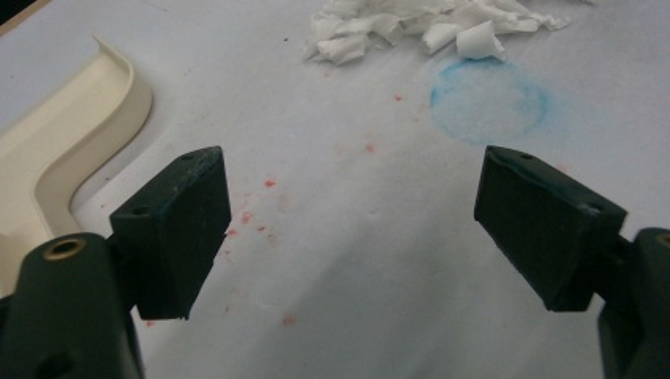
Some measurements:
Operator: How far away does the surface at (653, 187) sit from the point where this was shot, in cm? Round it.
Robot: ~11 centimeters.
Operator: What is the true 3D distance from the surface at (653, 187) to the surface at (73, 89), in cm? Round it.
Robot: ~30 centimeters.
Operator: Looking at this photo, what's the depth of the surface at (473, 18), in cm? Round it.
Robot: ~16 centimeters.
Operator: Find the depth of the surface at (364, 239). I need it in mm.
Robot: ~126 millimeters.
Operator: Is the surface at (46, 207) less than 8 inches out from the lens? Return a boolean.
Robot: True
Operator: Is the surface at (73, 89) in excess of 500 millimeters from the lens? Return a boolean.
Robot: False
